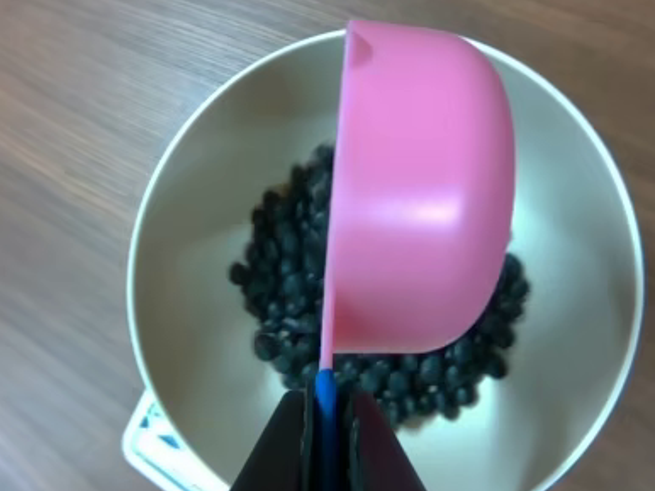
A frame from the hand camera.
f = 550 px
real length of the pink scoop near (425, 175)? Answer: Estimated 2.3 inches.
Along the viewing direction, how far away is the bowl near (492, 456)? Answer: 7.3 inches.
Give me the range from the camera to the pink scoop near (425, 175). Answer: I'd say 3.5 inches.
